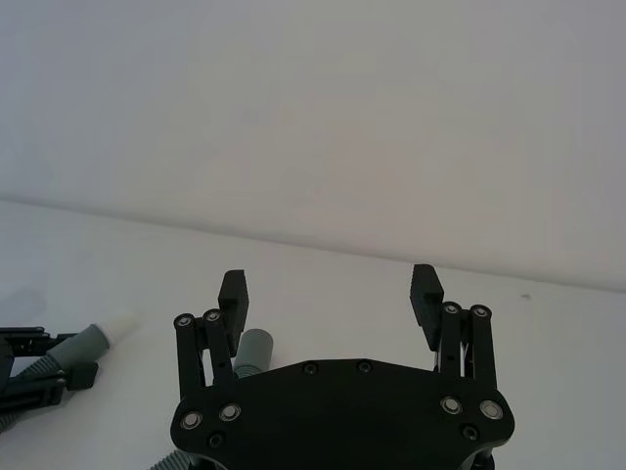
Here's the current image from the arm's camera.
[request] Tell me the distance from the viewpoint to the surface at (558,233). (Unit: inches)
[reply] Roughly 17.9 in.
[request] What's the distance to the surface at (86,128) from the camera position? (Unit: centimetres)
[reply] Roughly 52.8 cm.
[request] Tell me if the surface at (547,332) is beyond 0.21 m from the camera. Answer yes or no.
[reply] Yes.
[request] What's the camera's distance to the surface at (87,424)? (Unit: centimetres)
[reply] Roughly 28.3 cm.
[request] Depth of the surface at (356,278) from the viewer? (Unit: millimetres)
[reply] Roughly 447 mm.
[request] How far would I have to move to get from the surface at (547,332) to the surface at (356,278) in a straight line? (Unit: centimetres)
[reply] Roughly 20.2 cm.
